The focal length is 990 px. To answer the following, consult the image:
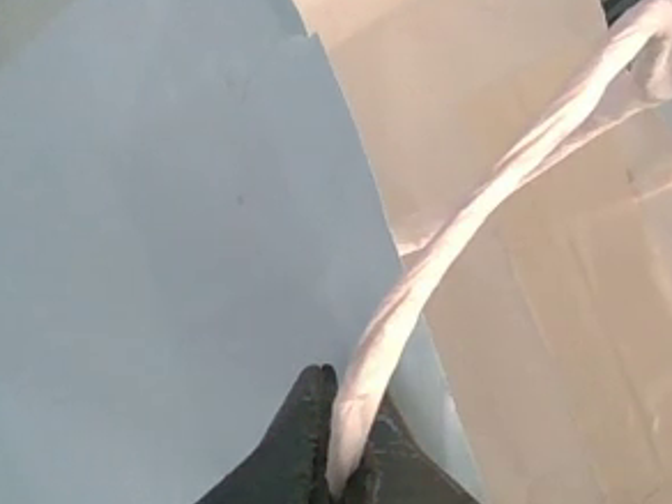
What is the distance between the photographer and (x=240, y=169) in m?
0.17

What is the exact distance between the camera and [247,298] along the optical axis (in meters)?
0.17

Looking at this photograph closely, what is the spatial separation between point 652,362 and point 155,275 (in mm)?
124

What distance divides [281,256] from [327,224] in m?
0.01

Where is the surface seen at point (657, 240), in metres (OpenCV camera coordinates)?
(0.076, -0.003, 0.233)

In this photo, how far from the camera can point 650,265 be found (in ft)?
0.77

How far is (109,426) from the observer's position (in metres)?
0.20

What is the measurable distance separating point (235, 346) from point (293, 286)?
1.8 cm

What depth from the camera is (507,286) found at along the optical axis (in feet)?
0.85

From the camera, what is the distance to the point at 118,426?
7.81 inches

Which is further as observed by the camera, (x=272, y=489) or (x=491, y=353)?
(x=491, y=353)

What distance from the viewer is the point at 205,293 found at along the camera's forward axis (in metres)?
0.18

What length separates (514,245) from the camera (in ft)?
0.84

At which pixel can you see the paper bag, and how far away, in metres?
[63, 242], 0.204 metres

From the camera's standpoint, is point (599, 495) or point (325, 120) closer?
point (325, 120)

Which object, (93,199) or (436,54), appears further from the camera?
(436,54)

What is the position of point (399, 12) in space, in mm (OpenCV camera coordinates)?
(15, -57, 235)

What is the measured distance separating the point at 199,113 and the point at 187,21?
0.63 inches
